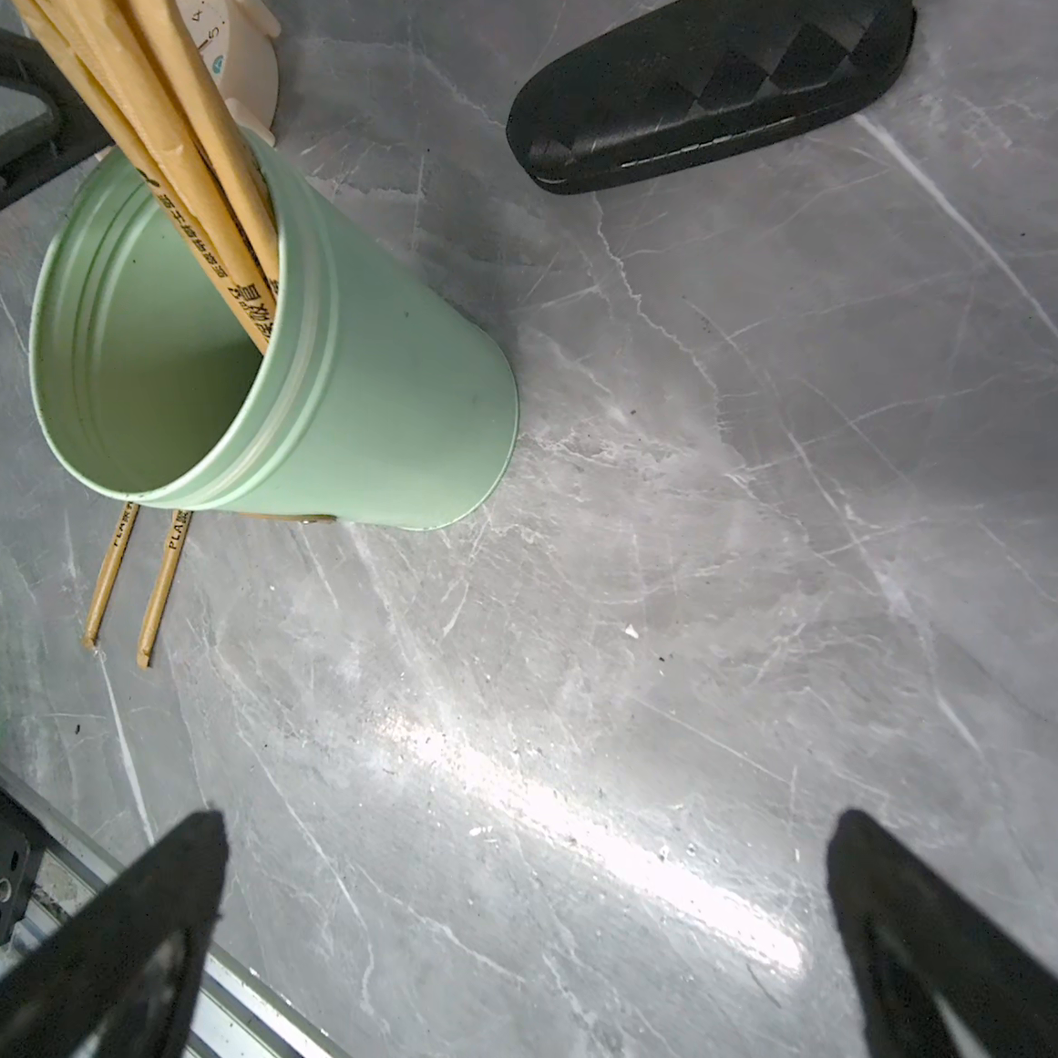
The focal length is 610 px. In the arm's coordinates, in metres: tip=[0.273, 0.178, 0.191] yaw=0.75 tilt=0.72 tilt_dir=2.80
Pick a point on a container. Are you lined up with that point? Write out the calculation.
Container: at (364, 390)
Going straight down, the gripper lands at: (668, 694)
Error right in the image ≈ -0.073 m
Error up in the image ≈ 0.096 m
Image right, in the arm's axes = (cos(yaw), sin(yaw)) = (cos(0.75), sin(0.75)) = (0.732, 0.682)
Image up, in the arm's axes = (-sin(yaw), cos(yaw)) = (-0.682, 0.732)
Move = error right × image right + error up × image up = -0.073 × (0.732, 0.682) + 0.096 × (-0.682, 0.732) = (-0.119, 0.020) m
Goal = tip + move = (0.273, 0.178) + (-0.119, 0.020) = (0.154, 0.198) m
Length of the move = √((-0.119)² + 0.020²) = 0.121 m
Lined up (within 0.02 m)? 0.121 ≥ 0.02, so no
